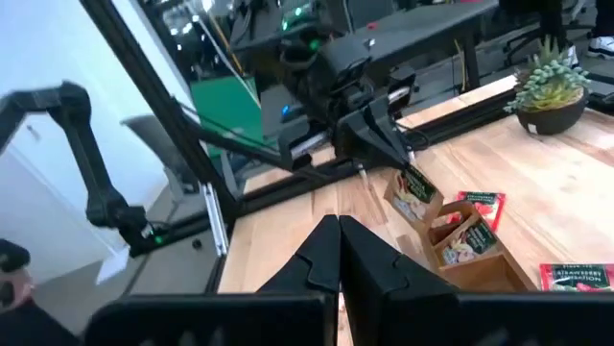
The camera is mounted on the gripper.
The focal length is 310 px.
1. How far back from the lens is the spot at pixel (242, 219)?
28.1 in.
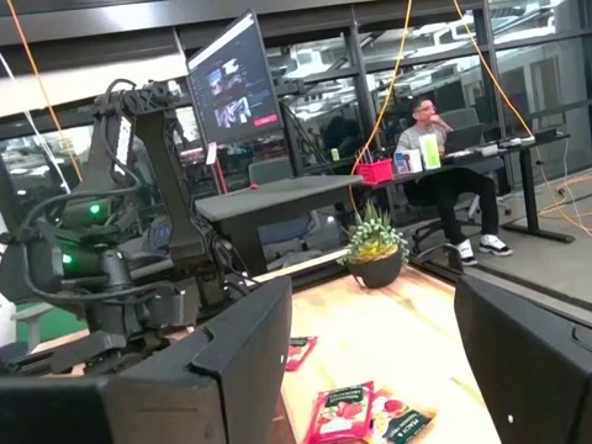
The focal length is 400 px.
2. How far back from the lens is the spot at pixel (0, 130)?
143.5 in.
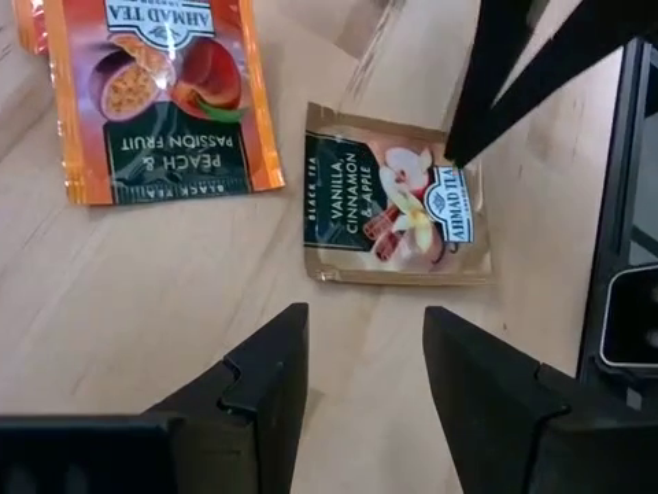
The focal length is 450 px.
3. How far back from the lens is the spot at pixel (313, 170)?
6.4 in.
